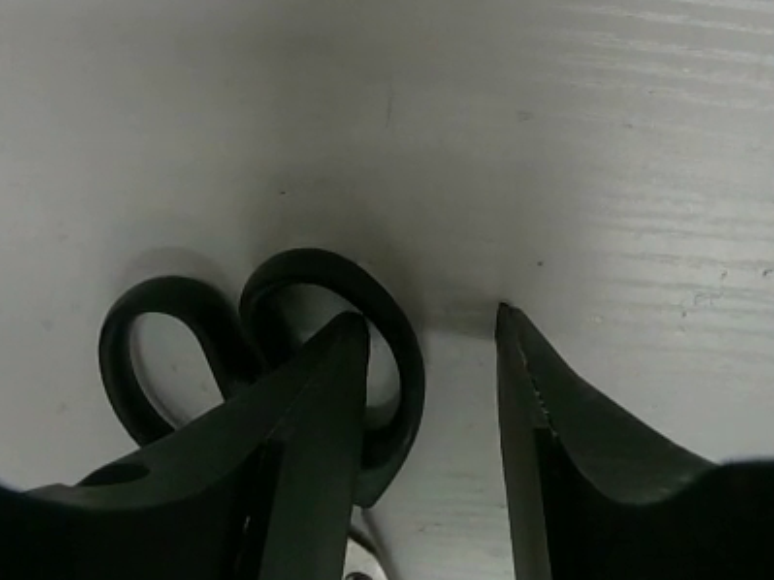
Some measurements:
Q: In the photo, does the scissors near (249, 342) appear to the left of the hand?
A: yes
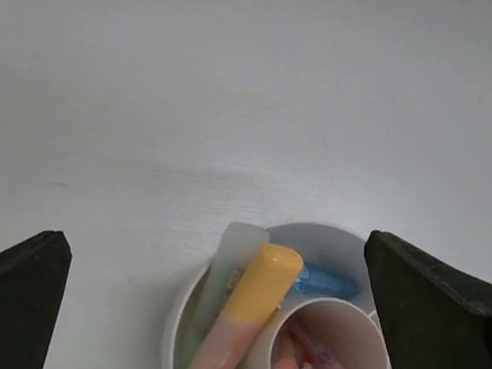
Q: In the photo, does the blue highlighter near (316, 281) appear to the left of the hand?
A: no
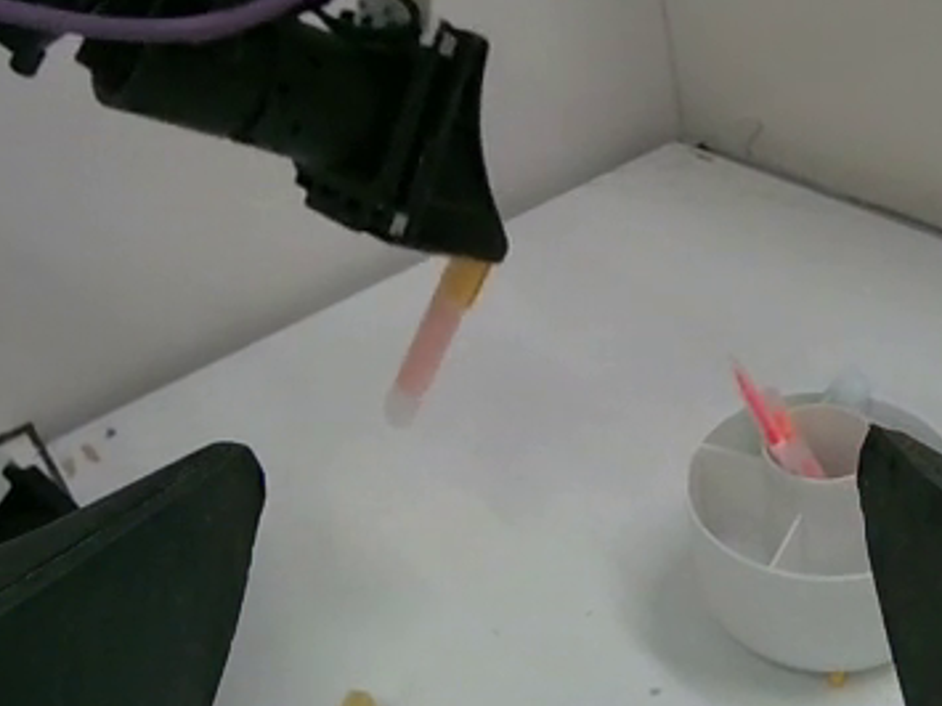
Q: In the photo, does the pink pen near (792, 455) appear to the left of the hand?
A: no
